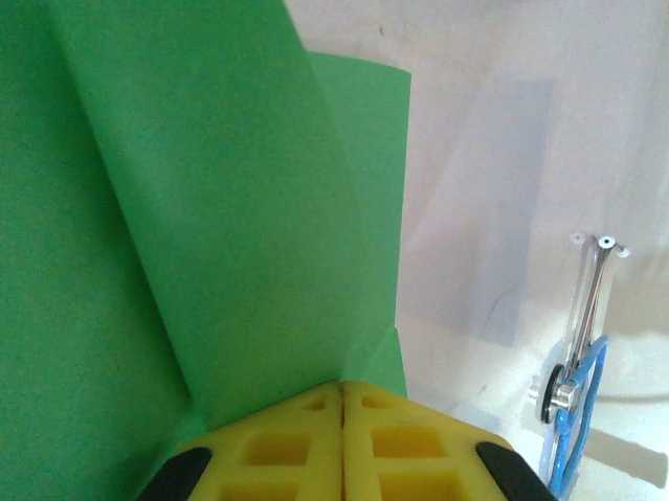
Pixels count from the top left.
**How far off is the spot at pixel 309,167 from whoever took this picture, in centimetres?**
7.7 cm

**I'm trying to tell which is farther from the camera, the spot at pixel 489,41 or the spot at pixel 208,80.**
the spot at pixel 489,41

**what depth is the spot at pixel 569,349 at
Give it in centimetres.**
34.7 cm

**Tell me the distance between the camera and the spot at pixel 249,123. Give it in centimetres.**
6.6 cm

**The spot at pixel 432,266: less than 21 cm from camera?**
yes

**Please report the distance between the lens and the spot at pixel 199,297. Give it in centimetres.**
6.5 cm

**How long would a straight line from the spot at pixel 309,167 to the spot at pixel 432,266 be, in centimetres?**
6.3 cm

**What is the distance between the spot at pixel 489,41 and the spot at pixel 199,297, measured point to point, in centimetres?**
11.9 cm

